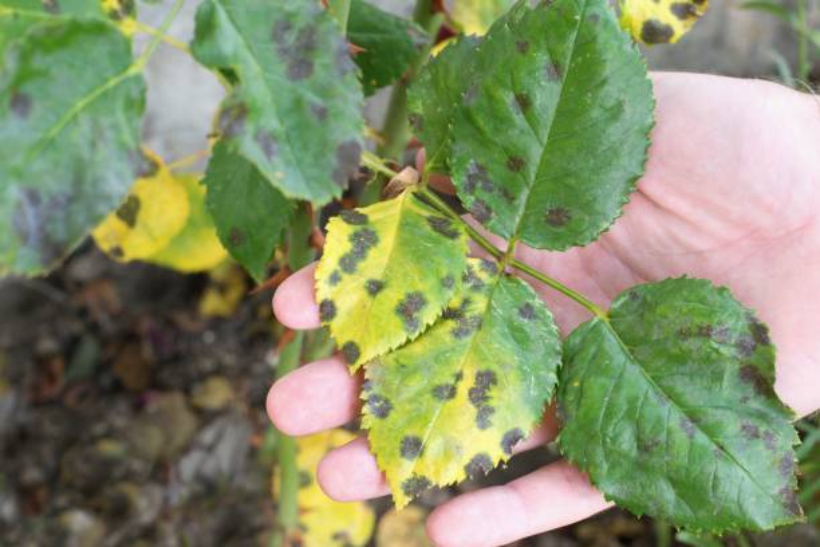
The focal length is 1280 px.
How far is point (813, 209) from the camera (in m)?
0.409
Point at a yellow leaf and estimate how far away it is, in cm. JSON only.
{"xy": [387, 274], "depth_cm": 34.7}
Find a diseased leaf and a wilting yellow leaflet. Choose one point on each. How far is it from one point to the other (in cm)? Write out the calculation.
Diseased leaf: pixel (679, 410), depth ~ 34.9 cm
Wilting yellow leaflet: pixel (464, 385), depth ~ 35.0 cm
Gap in the image plane ~ 5.9 cm
Depth gap = 35.0 - 34.9 = 0.1 cm
Distance = sqrt(gap in the image plane**2 + depth gap**2) = sqrt(5.9**2 + 0.1**2) = 5.9 cm
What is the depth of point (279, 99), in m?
0.285
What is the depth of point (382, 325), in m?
0.343
